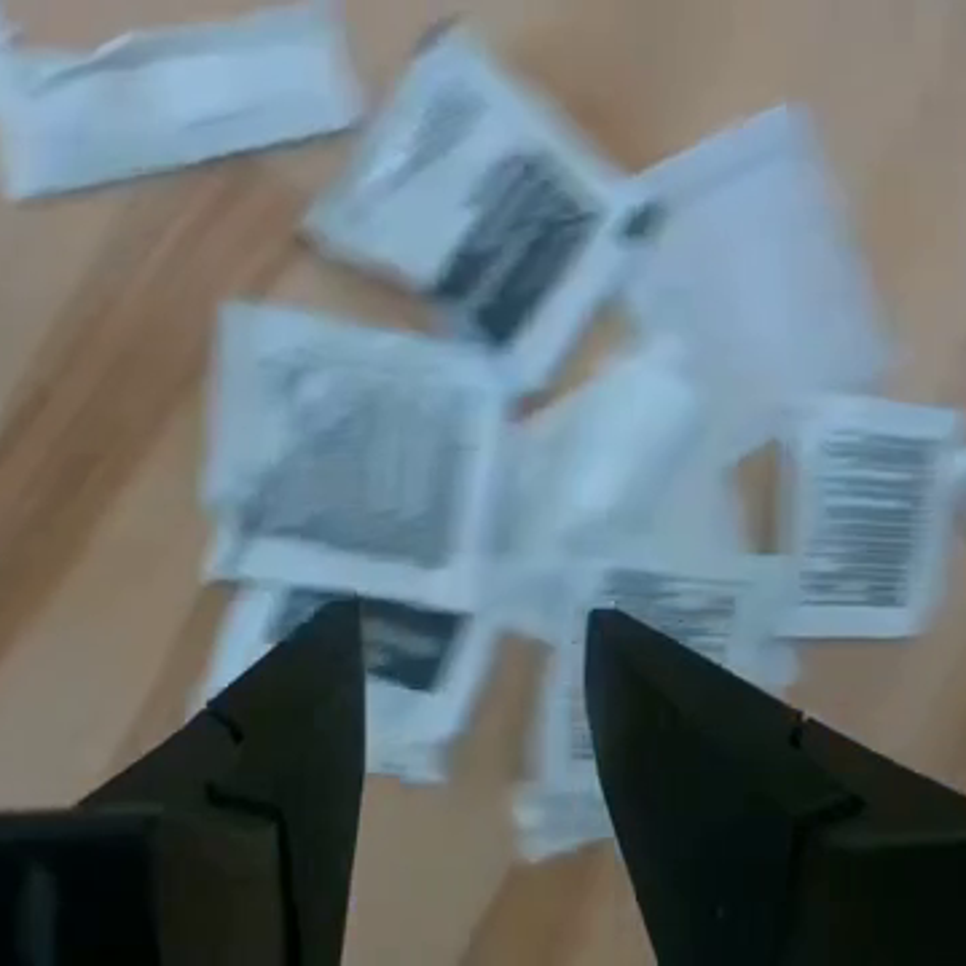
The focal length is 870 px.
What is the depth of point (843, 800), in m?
0.061
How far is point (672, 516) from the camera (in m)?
0.185
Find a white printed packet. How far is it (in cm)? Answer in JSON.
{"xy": [481, 205], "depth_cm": 16.3}
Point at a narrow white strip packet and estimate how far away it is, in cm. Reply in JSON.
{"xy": [749, 293], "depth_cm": 18.7}
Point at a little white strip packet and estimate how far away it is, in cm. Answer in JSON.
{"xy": [873, 446], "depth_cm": 20.1}
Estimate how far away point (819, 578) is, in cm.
20.0
